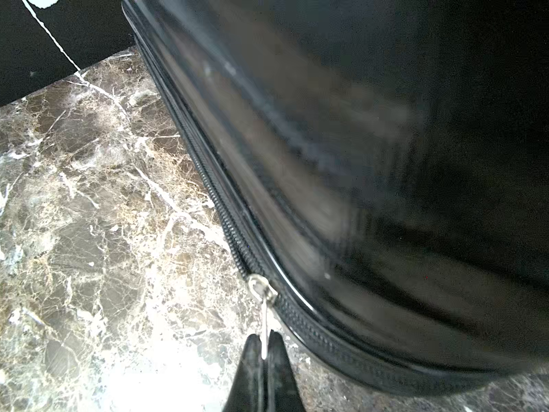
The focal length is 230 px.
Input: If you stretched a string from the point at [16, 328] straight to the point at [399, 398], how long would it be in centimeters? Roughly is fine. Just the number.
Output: 30
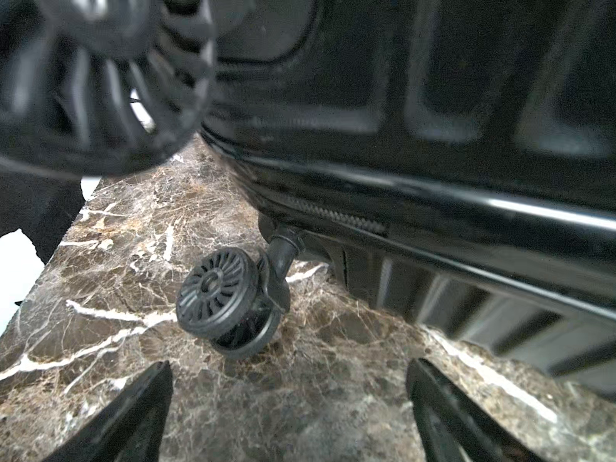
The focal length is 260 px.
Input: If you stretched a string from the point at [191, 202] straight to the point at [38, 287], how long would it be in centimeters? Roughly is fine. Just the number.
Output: 15
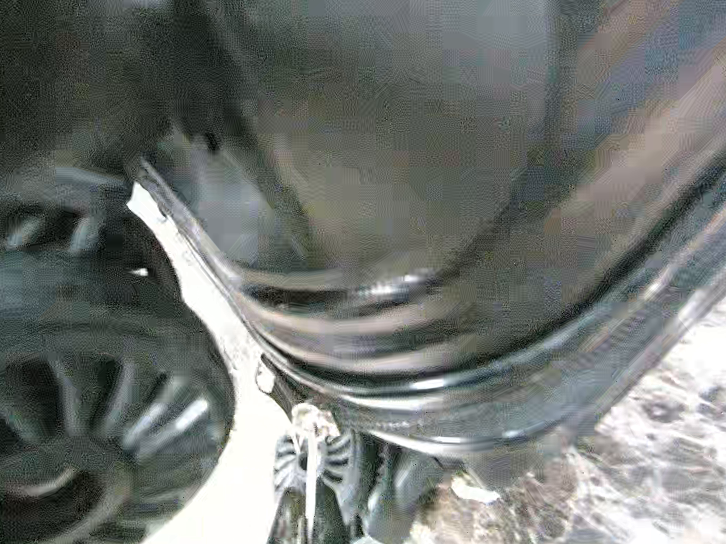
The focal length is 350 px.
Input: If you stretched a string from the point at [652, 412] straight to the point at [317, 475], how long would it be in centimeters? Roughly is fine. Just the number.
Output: 15
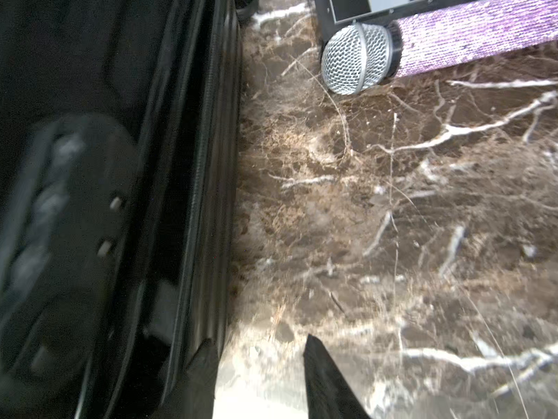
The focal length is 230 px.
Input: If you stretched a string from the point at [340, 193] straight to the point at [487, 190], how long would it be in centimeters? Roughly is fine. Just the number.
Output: 11
